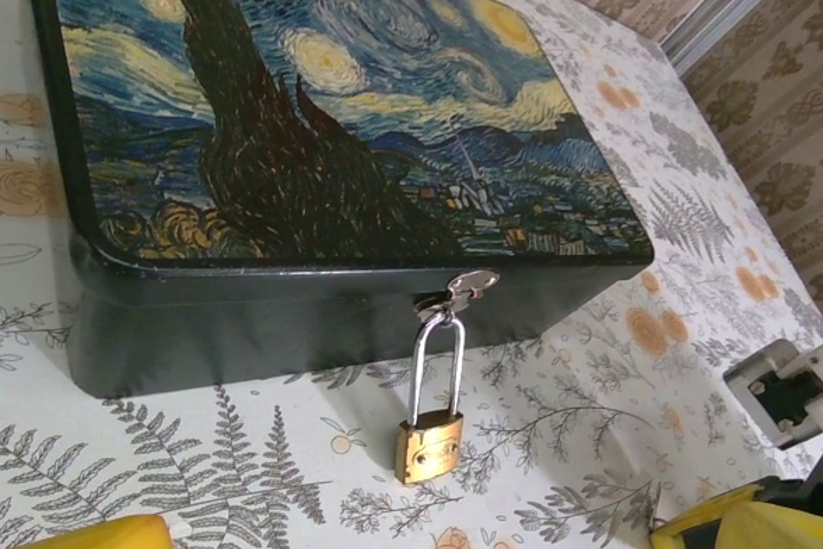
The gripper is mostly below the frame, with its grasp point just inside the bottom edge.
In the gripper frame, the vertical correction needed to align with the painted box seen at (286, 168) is 0.046m up.
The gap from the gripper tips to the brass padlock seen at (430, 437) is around 0.130m.
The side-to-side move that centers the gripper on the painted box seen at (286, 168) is 0.047m left.
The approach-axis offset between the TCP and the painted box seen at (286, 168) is 0.101m.
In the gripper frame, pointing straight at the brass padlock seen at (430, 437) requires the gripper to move down.
